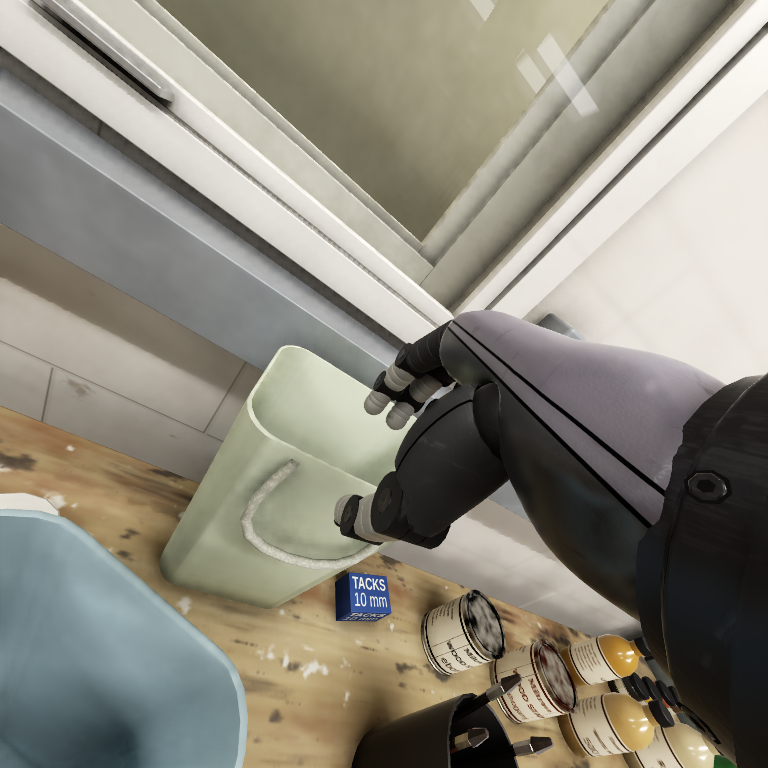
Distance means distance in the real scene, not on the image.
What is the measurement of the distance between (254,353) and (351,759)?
1.583ft

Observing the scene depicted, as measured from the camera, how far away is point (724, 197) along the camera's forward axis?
32.4 cm

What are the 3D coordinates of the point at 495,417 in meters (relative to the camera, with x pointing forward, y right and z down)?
(0.072, 0.028, 0.008)

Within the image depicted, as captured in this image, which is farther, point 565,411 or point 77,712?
point 77,712

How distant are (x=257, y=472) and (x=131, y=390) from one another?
0.385 m

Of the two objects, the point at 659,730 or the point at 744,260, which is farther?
the point at 659,730

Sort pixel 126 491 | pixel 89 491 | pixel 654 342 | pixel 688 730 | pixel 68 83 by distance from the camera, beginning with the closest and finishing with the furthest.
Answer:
pixel 68 83 < pixel 89 491 < pixel 126 491 < pixel 654 342 < pixel 688 730

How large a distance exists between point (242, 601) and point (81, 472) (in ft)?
0.833

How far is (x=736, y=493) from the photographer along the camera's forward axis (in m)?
0.032

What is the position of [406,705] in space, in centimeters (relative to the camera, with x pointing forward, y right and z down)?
(40.9, 3.2, 45.0)

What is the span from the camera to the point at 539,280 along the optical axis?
357mm

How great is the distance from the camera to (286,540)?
0.273m

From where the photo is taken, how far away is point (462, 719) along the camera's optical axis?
0.327m

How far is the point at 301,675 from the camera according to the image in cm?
35.9

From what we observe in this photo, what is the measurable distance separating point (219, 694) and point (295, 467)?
0.110 metres

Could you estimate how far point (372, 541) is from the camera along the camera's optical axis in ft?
0.401

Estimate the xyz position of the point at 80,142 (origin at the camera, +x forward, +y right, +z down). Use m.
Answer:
(0.258, -0.268, -0.214)

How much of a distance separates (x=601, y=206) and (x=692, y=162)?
99mm

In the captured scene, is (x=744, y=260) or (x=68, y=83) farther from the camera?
(x=744, y=260)

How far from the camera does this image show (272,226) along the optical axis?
0.321m

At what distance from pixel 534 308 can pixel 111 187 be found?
464mm

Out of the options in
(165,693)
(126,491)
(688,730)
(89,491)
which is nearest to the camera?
(165,693)

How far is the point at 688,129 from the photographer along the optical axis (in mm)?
281
